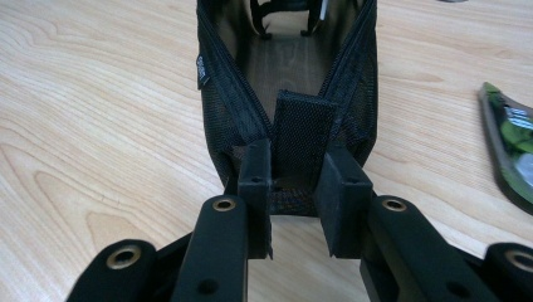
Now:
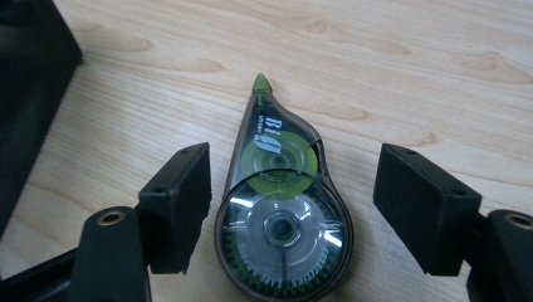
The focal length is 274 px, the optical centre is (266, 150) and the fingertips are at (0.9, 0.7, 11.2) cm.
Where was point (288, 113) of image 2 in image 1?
[524, 107]
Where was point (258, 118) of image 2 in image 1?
[503, 109]
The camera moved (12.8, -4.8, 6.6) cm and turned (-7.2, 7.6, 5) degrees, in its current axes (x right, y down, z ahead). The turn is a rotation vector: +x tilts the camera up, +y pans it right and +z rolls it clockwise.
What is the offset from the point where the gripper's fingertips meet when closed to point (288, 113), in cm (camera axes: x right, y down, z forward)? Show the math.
Same point in image 1: (524, 107)
Lens distortion: small
With the camera's turn undone = (524, 107) rotated by (7.2, -7.6, -5) degrees = (464, 58)
Disparity in x = 464 - 288 = 176 px
Pixels from centre = 464 - 266 = 198 px
Depth = (focal length * move right - pixels from centre * move ahead) / disparity = (274 * 12.8 - 198 * 6.6) / 176 = (3507.2 - 1306.8) / 176 = 2200.4 / 176 = 12.5 cm
Right of the camera = (x - centre x) * depth / focal length = (288 - 266) * 12.5 / 274 = 1.0 cm
Down from the camera = (y - centre y) * depth / focal length = (113 - 150) * 12.5 / 274 = -1.7 cm
Offset = (right, down, depth) - fingertips = (1.0, -1.7, 12.5) - (0.9, 0.7, 11.2) = (0.1, -2.4, 1.3) cm
Between the fingers? no
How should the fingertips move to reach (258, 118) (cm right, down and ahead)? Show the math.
Same point in image 1: (503, 109)
Lens distortion: small
With the camera's turn undone = (503, 109) rotated by (7.2, -7.6, -5) degrees = (446, 61)
Disparity in x = 446 - 258 = 188 px
Pixels from centre = 446 - 266 = 180 px
Depth = (focal length * move right - pixels from centre * move ahead) / disparity = (274 * 12.8 - 180 * 6.6) / 188 = (3507.2 - 1188) / 188 = 2319.2 / 188 = 12.3 cm
Right of the camera = (x - centre x) * depth / focal length = (258 - 266) * 12.3 / 274 = -0.4 cm
Down from the camera = (y - centre y) * depth / focal length = (118 - 150) * 12.3 / 274 = -1.4 cm
Offset = (right, down, depth) - fingertips = (-0.4, -1.4, 12.3) - (0.9, 0.7, 11.2) = (-1.3, -2.1, 1.1) cm
Between the fingers? no
